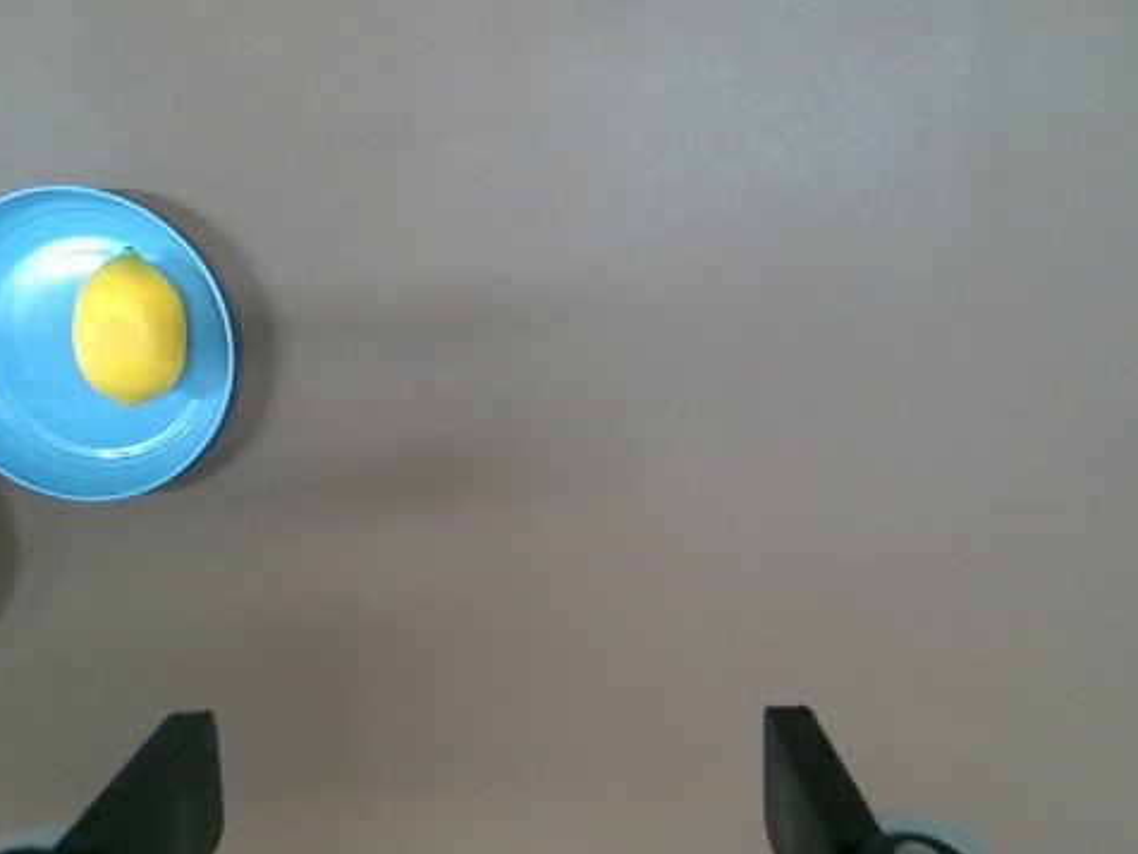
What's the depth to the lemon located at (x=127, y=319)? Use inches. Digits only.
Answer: 20.6
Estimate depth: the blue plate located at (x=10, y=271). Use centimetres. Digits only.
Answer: 58.0
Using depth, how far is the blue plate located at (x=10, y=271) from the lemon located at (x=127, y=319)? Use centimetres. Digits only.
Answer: 12.1
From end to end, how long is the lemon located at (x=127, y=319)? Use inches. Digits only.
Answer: 3.6
